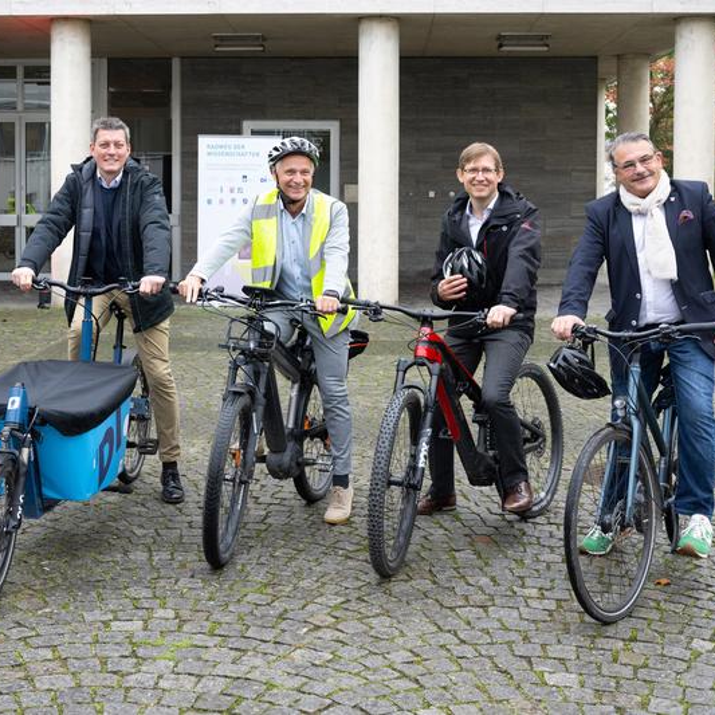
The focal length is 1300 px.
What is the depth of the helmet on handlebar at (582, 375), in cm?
510.2
